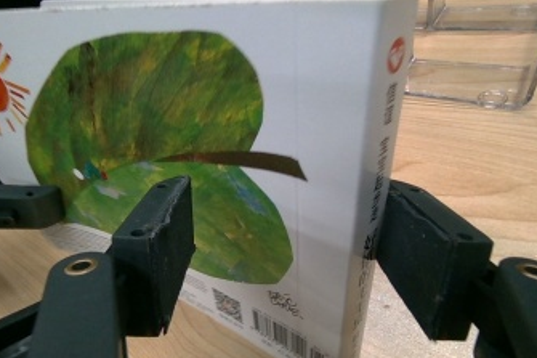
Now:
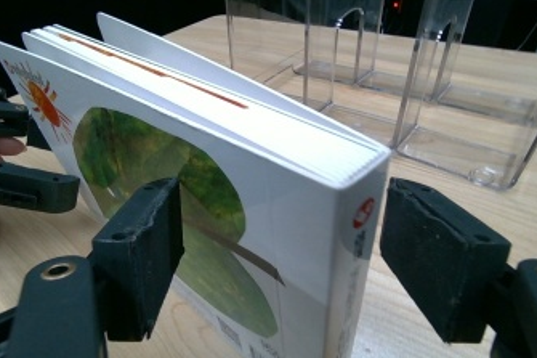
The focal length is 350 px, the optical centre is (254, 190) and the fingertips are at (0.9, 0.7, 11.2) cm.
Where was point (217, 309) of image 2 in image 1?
[214, 276]
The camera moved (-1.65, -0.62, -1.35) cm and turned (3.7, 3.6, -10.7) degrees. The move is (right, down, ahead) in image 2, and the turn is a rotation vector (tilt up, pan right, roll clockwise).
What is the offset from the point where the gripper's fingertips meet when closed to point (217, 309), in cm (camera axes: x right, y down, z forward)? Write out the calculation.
In image 1: (214, 276)
Lens distortion: small
With the camera's turn undone = (214, 276) rotated by (-3.7, -3.6, 10.7) degrees = (173, 290)
Shift in x = 173 - 217 = -44 px
Pixels from centre = 173 - 254 = -81 px
Depth = (focal length × move right - pixels from centre × move ahead) / shift = (350 × (-1.65) - (-81) × (-1.35)) / (-44) = (-577.5 - 109.35) / (-44) = -686.85 / (-44) = 15.6 cm
Right of the camera = (x - centre x) × depth / focal length = (217 - 254) × 15.6 / 350 = -1.6 cm
Down from the camera = (y - centre y) × depth / focal length = (309 - 190) × 15.6 / 350 = 5.3 cm
Offset = (right, down, depth) - fingertips = (-1.6, 5.3, 15.6) - (0.9, 0.7, 11.2) = (-2.5, 4.6, 4.4) cm
Between the fingers? no
